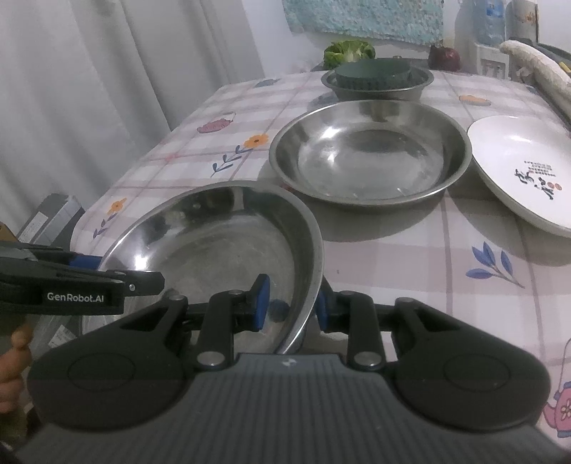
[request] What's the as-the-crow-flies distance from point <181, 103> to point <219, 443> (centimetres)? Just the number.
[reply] 164.1
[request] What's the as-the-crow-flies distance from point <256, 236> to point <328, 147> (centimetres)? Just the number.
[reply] 15.7
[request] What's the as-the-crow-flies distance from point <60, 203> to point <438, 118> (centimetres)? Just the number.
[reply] 100.5
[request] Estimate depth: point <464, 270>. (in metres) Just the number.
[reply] 0.157
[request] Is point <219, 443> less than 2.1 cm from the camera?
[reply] No.
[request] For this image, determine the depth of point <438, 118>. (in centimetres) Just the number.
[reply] 24.5
